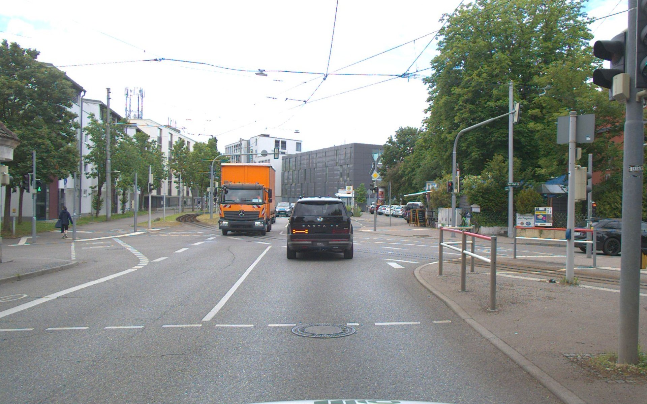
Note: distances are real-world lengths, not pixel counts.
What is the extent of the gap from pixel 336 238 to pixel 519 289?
6.07 metres

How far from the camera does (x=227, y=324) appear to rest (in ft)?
22.5

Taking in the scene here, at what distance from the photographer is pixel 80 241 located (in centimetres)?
2753

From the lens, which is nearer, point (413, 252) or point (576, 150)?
point (413, 252)

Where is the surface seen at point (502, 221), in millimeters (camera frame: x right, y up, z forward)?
(10654, -1296, 33358)

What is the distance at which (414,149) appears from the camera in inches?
2798

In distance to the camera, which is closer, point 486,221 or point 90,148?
point 486,221

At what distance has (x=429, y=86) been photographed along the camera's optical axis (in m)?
43.7

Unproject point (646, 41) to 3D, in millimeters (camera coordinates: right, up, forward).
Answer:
(2741, 1297, 4701)

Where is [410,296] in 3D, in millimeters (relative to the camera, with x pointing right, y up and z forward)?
(1287, -1470, 8545)

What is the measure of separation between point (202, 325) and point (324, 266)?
6959mm

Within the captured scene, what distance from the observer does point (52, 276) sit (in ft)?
40.2

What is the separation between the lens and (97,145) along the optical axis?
152 ft

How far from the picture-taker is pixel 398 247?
20997 millimetres

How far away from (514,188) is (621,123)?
6.74 m

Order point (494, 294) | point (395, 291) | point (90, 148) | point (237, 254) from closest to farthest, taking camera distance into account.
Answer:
point (494, 294) → point (395, 291) → point (237, 254) → point (90, 148)

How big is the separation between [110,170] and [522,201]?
33.3 metres

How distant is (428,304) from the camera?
793cm

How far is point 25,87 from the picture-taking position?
28.8m

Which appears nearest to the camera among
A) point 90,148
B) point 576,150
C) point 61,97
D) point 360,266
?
point 360,266

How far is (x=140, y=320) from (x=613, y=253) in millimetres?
19980

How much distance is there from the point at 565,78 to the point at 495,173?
665 cm
